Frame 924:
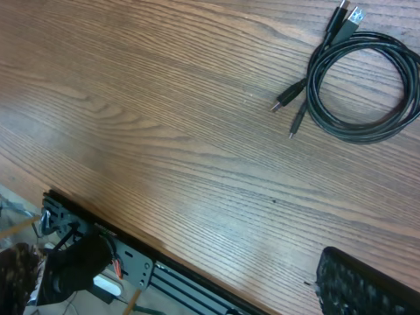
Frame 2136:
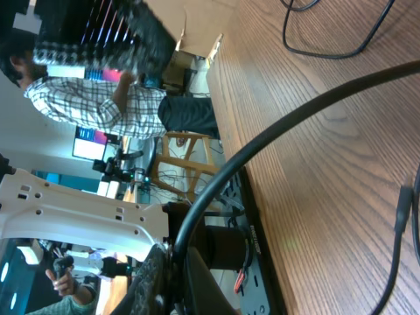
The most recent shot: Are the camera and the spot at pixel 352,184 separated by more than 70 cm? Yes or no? No.
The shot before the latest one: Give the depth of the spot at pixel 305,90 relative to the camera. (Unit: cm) 32.9 cm.
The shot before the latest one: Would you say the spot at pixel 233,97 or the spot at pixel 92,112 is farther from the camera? The spot at pixel 92,112.
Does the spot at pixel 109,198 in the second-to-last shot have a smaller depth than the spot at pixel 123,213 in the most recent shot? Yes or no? No.
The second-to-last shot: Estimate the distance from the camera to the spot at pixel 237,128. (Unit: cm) 36.5 cm.
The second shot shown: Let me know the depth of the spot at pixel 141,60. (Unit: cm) 13.0 cm.
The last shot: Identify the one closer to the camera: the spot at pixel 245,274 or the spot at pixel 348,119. The spot at pixel 348,119.
